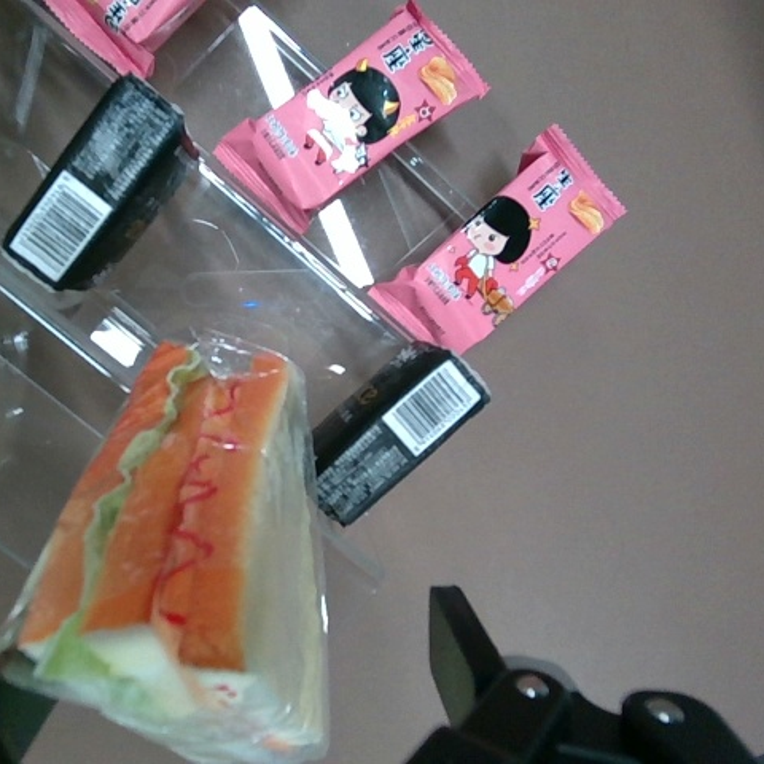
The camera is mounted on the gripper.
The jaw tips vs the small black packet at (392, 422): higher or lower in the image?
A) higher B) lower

B

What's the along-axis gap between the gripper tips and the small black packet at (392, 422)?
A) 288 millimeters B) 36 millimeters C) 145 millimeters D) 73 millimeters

D

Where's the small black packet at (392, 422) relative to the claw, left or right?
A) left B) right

B

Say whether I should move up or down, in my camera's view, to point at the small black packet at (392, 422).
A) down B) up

B

